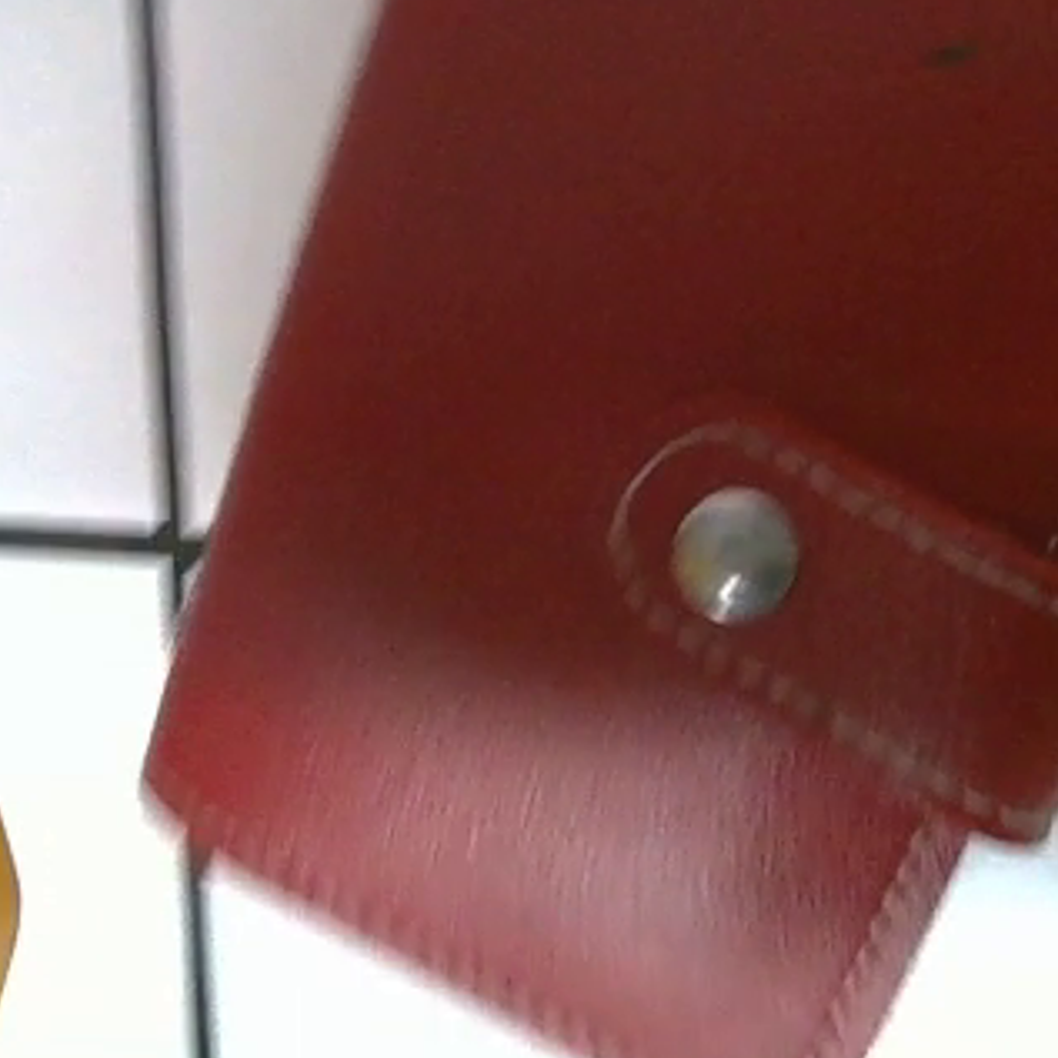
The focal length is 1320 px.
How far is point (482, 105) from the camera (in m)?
0.11
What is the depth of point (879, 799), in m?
0.10
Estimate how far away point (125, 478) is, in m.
0.16
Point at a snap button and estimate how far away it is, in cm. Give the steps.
Pixel: (735, 545)
Edge pixels: (689, 602), (783, 508)
Size in pixels = sqrt((783 - 689)^2 + (602 - 508)^2) = 133 px
Real size: about 1.1 cm
Distance = focal length * real size / size in pixels = 1320 * 1.1 / 133 = 10.9 cm
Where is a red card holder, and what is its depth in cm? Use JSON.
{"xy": [779, 188], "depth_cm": 10.3}
